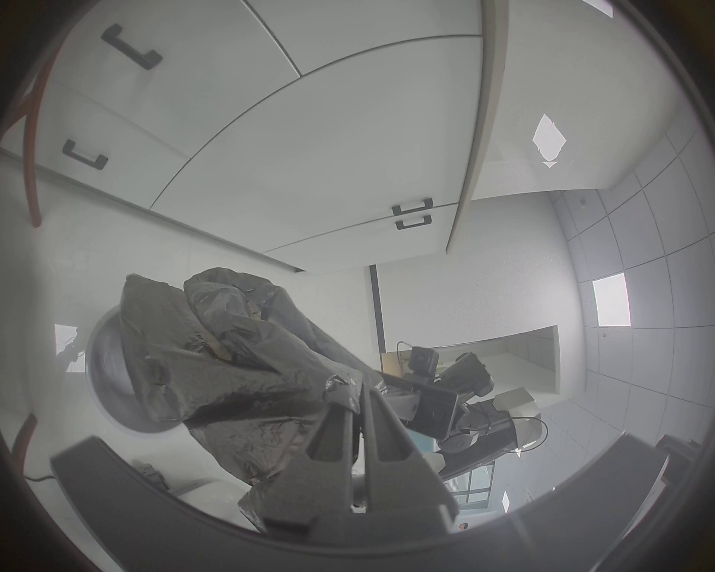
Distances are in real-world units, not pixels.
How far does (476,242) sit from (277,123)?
236.2cm

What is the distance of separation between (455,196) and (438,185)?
75 mm

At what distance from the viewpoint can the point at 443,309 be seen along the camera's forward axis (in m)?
2.129

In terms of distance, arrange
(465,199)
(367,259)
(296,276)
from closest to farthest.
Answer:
(465,199), (367,259), (296,276)

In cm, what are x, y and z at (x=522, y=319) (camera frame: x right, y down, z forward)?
(188.2, 37.4, 175.1)

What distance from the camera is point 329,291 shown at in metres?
1.389

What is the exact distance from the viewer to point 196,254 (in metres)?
0.501

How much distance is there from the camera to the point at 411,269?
2.328m

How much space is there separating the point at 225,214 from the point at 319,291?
35.09 inches

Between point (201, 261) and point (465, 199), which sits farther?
point (201, 261)

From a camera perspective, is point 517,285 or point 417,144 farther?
point 517,285

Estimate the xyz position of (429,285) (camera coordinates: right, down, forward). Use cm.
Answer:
(87.0, -1.5, 221.7)

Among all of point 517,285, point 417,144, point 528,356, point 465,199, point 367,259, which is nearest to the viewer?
point 417,144

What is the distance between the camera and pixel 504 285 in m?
1.852

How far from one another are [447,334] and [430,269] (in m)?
0.798

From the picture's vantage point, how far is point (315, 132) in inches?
9.21

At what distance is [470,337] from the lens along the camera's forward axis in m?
1.986

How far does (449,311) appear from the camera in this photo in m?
2.103

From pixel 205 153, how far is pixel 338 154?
0.219 m

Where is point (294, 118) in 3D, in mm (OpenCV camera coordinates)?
(-84, -228, 204)

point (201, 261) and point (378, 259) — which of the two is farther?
point (378, 259)

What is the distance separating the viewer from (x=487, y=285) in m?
1.937

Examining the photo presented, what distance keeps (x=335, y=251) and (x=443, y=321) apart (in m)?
1.864
